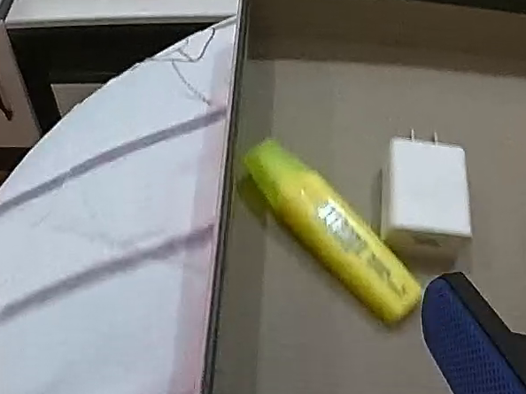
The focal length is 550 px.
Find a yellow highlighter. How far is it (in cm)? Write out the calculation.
Pixel: (333, 228)
Edge pixels: (310, 252), (353, 209)
Apparent span = √((353 − 310)² + (252 − 209)²) = 61 px
True span ≈ 2.7 cm
Distance from the camera = focal length × true span ÷ apparent span = 550 × 2.7 ÷ 61 = 24.3 cm
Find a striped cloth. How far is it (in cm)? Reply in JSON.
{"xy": [82, 247], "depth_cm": 24.8}
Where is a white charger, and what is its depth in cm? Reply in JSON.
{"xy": [423, 197], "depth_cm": 22.9}
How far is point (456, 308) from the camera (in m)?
0.094
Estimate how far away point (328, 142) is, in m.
0.282
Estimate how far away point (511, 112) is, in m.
0.289
